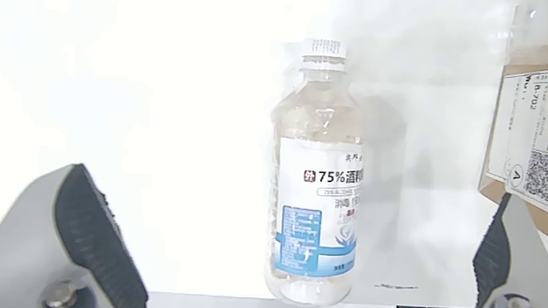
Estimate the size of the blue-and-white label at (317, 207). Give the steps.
Real size ≈ 8.8 cm
Opposite edges: (313, 277), (322, 142)
Size in the image = √((322 - 313)² + (277 - 142)²) = 135 px
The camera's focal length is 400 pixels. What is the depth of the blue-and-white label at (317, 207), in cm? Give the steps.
Distance = focal length × real size / size in the image = 400 × 8.8 / 135 = 26.1 cm
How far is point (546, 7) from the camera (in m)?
0.247
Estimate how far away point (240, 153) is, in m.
0.311
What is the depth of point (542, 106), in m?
0.234
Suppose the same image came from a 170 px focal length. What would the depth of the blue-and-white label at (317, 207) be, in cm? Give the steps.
Distance = focal length × real size / size in the image = 170 × 8.8 / 135 = 11.1 cm
